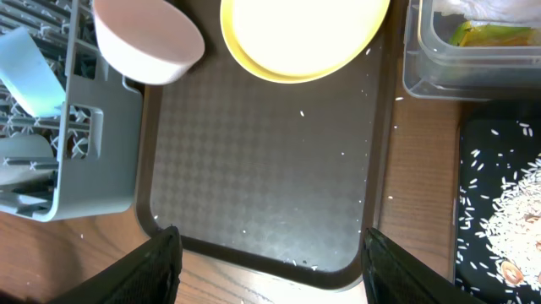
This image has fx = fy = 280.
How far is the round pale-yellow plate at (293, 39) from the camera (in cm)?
30.9
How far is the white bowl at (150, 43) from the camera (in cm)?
30.4
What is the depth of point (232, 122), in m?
0.33
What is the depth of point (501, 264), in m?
0.23
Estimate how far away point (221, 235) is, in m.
0.33
